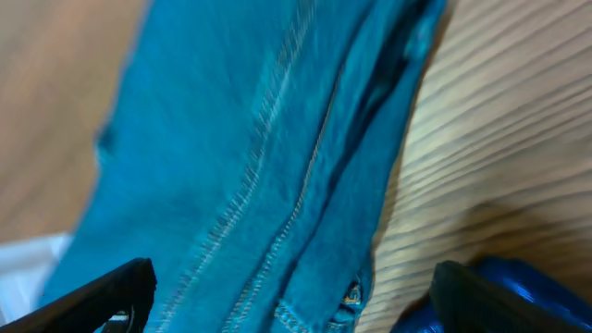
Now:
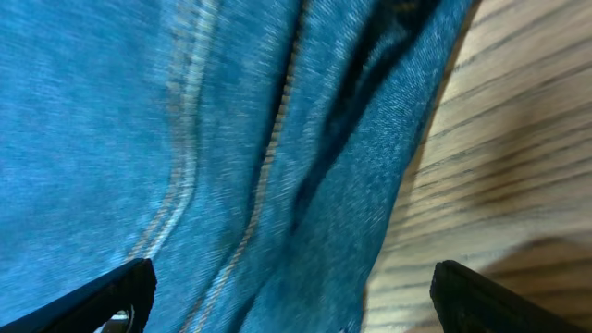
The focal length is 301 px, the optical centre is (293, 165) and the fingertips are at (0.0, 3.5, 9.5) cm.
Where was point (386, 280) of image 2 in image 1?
[386, 246]
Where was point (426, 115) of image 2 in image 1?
[406, 128]
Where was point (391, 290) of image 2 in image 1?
[390, 253]
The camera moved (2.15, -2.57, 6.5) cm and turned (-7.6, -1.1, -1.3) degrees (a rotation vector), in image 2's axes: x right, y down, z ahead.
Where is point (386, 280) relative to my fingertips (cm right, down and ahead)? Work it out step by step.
Match in image 1: (386, 246)
Lens distortion: small
Corrected for the turn = (386, 246) rotated by (7.6, 1.1, 1.3) degrees = (388, 207)
Shift in y = 207 − 280 = -73 px
Pixels from centre = 207 − 165 = 42 px
Depth = (focal length × move down − pixels from centre × move ahead) / shift = (301 × (-2.57) − 42 × 6.5) / (-73) = (-773.57 − 273) / (-73) = -1046.57 / (-73) = 14.3 cm
Right of the camera = (x − centre x) × depth / focal length = (386 − 293) × 14.3 / 301 = 4.4 cm
Down from the camera = (y − centre y) × depth / focal length = (280 − 165) × 14.3 / 301 = 5.5 cm
Offset = (right, down, depth) − fingertips = (4.4, 5.5, 14.3) − (0.0, 3.5, 9.5) = (4.4, 2.0, 4.8) cm
Between the fingers? no
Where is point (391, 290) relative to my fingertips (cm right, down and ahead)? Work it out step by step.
Match in image 1: (390, 253)
Lens distortion: small
Corrected for the turn = (390, 253) rotated by (7.6, 1.1, 1.3) degrees = (392, 214)
Shift in y = 214 − 290 = -76 px
Pixels from centre = 214 − 165 = 49 px
Depth = (focal length × move down − pixels from centre × move ahead) / shift = (301 × (-2.57) − 49 × 6.5) / (-76) = (-773.57 − 318.5) / (-76) = -1092.07 / (-76) = 14.4 cm
Right of the camera = (x − centre x) × depth / focal length = (391 − 293) × 14.4 / 301 = 4.7 cm
Down from the camera = (y − centre y) × depth / focal length = (290 − 165) × 14.4 / 301 = 6.0 cm
Offset = (right, down, depth) − fingertips = (4.7, 6.0, 14.4) − (0.0, 3.5, 9.5) = (4.7, 2.5, 4.9) cm
Between the fingers? no
